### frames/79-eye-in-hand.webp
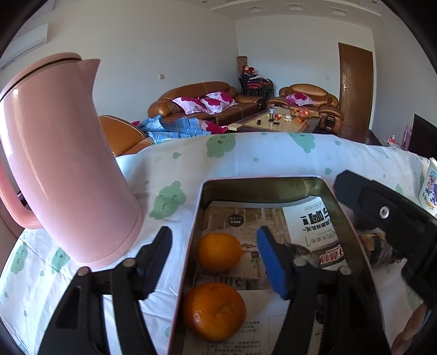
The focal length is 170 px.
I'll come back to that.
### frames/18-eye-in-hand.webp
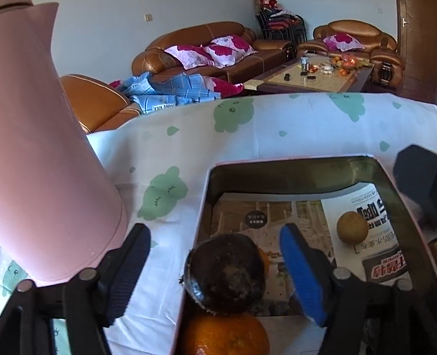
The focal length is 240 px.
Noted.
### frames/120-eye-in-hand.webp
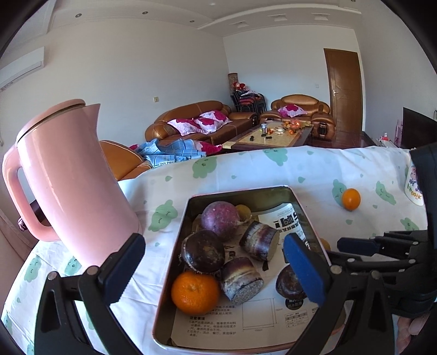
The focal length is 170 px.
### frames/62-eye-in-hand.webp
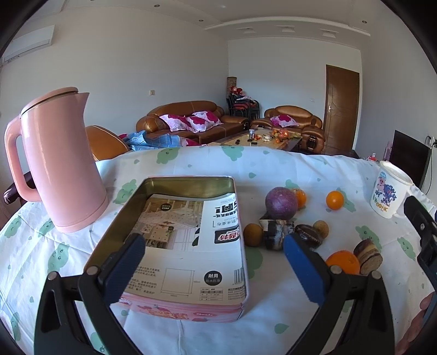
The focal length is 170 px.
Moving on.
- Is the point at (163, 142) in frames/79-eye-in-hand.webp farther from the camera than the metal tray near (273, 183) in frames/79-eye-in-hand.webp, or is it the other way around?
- The point at (163, 142) in frames/79-eye-in-hand.webp is deeper.
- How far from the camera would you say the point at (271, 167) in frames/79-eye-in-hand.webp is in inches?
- It's roughly 9.0 inches from the lens.
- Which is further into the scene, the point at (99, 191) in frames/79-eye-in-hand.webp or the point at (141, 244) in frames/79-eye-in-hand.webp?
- The farther one is the point at (141, 244) in frames/79-eye-in-hand.webp.
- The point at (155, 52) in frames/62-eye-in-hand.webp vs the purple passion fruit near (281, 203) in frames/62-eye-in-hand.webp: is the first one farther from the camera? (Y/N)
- Y
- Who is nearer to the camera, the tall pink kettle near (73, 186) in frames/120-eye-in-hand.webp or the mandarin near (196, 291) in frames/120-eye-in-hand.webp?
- Closer: the mandarin
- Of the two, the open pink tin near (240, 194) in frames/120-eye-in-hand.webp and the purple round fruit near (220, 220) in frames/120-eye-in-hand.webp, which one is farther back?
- The open pink tin is more distant.
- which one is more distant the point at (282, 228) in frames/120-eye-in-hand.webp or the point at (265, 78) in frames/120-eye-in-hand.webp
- The point at (265, 78) in frames/120-eye-in-hand.webp lies farther out.
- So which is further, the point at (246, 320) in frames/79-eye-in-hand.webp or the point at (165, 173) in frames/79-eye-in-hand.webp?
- the point at (165, 173) in frames/79-eye-in-hand.webp
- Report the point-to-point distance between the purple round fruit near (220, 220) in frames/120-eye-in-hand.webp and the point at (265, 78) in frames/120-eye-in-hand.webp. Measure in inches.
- approx 174.9 inches
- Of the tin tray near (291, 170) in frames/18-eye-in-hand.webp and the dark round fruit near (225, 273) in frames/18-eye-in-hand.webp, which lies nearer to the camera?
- The dark round fruit, I think.
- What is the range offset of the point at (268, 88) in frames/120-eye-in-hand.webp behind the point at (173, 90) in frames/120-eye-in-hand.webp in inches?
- Around 35.4 inches deeper.
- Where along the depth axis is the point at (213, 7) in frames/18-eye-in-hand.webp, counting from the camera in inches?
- The depth is 109.5 inches.
